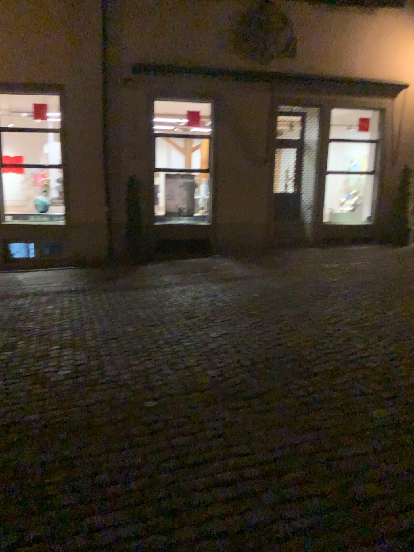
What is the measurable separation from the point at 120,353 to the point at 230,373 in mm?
1254

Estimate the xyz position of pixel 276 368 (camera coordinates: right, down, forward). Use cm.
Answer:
(64, 91, 420)

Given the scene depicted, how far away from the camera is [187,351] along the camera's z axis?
186 inches

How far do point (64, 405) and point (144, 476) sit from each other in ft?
4.11

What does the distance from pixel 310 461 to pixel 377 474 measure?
0.37m

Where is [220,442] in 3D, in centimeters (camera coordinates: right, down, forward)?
(9, 110, 293)

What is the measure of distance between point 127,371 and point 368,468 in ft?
7.70

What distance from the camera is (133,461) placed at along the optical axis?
109 inches

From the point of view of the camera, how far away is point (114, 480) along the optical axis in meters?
2.58

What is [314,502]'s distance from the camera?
2.33m

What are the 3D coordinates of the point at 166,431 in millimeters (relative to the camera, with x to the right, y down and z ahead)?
(-272, 1095, 3102)

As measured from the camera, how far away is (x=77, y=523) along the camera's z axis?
2.23 metres

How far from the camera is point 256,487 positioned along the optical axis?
247cm

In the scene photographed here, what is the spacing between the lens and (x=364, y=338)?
494 centimetres

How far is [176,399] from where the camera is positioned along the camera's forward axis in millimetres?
3605

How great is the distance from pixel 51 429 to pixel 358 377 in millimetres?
2494

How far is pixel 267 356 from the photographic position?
4.56 metres
